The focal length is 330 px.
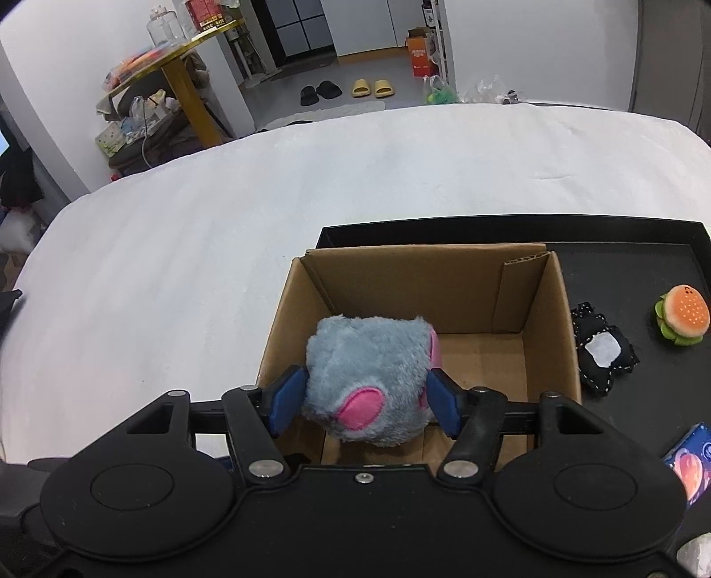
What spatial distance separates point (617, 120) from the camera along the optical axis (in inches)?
15.31

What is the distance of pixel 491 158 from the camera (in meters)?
0.388

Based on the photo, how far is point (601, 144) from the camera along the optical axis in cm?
36.2

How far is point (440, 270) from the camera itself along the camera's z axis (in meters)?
0.193

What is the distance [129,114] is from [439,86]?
138.8 centimetres

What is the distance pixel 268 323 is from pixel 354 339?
0.643 feet

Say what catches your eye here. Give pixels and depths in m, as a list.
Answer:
- gripped gray plush [369, 378]: 0.127 m
- cardboard box [547, 320]: 0.171 m

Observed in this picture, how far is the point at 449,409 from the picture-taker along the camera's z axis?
0.322ft

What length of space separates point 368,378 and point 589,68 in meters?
1.651

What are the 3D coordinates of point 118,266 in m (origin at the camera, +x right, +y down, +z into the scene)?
(-0.417, -0.044, 0.450)

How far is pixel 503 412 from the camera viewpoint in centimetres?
8.1

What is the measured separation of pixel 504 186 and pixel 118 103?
171.9cm

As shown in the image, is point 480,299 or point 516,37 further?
point 516,37

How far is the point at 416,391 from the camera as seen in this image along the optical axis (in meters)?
0.128

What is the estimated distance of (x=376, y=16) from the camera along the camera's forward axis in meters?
1.795

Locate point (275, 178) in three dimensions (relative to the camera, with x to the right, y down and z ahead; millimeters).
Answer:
(-135, -173, 468)

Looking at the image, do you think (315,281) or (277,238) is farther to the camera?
(277,238)

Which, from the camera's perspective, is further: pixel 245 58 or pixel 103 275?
pixel 245 58
